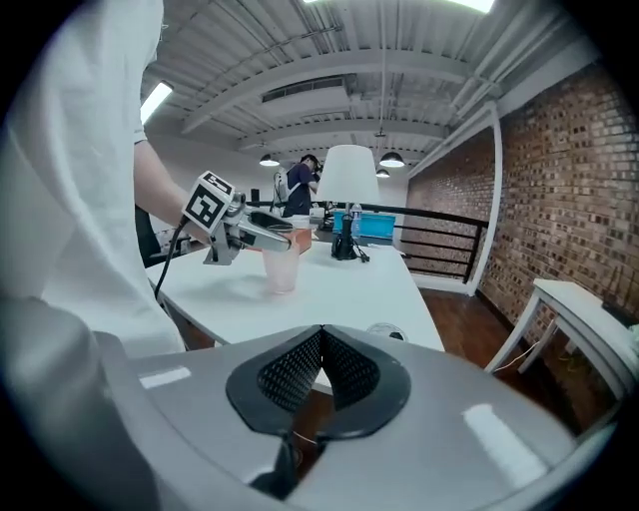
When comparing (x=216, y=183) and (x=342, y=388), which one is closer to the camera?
(x=342, y=388)

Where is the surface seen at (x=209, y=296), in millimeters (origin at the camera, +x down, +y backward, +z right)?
(95, -274, -242)

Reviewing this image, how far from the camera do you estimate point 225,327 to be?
20.5 centimetres

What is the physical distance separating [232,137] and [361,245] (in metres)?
5.269

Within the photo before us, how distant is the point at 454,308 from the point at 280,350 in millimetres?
2172

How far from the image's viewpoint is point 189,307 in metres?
0.231

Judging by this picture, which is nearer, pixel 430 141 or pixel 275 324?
pixel 275 324

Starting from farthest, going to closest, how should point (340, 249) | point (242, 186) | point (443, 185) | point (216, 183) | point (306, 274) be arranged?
point (242, 186) > point (443, 185) > point (340, 249) > point (306, 274) > point (216, 183)

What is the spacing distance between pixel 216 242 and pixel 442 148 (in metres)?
4.325

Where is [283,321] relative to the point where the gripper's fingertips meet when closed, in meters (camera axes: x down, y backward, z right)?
(0.062, -0.128, -0.057)

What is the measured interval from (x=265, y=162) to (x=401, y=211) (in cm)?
352.9

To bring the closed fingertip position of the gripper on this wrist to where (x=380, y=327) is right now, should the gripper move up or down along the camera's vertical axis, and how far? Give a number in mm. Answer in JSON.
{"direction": "down", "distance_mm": 71}

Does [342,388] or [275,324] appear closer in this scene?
[342,388]

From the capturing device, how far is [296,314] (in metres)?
0.254

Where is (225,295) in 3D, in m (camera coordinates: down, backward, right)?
(0.092, -0.285, -0.206)

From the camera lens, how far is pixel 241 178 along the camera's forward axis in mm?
4113

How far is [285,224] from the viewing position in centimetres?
31.7

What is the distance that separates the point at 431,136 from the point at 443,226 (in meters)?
2.063

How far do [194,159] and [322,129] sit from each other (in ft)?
10.820

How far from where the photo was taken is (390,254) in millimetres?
600

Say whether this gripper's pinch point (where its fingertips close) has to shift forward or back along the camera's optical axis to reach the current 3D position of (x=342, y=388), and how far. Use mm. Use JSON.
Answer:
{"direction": "back", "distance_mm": 29}

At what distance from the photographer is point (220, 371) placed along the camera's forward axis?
0.160 ft

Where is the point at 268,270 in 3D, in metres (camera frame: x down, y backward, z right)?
(0.038, -0.304, -0.111)

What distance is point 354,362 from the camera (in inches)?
2.77

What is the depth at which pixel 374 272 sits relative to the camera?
16.73 inches

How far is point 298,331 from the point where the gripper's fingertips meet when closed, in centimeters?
1.5

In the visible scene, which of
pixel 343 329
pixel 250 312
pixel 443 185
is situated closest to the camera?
pixel 343 329
